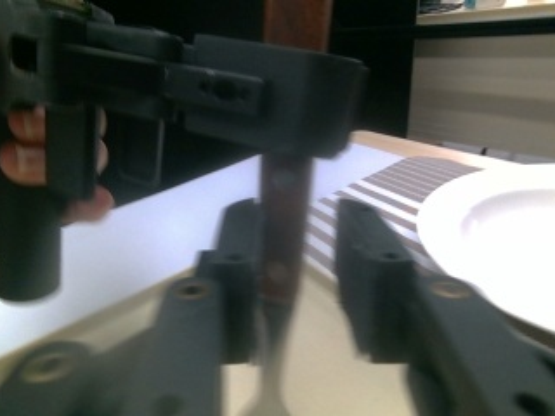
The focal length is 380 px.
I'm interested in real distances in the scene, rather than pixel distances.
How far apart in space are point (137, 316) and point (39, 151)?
0.620ft

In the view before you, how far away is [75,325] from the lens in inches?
10.76

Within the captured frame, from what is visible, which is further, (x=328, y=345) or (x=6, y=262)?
(x=328, y=345)

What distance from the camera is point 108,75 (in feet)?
0.277

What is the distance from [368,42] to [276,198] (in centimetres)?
117.8

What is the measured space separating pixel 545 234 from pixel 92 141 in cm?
33.3

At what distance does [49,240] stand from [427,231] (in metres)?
0.243

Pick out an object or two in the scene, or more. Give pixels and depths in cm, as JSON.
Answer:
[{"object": "plate", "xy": [536, 241], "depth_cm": 29.8}, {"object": "handle", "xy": [283, 215], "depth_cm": 8.8}]

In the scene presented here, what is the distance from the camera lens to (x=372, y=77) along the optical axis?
3.802ft

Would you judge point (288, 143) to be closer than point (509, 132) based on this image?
Yes

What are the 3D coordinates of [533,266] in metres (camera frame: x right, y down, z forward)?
(0.184, 0.042, 0.277)

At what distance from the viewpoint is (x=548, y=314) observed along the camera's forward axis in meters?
0.209

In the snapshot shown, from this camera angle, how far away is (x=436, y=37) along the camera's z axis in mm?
1106

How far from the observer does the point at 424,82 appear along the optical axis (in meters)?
1.534

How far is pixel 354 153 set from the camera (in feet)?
1.700

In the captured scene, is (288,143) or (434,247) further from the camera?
(434,247)

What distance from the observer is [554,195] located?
325mm

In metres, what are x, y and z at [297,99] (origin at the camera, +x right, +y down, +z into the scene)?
(0.004, -0.024, 0.084)
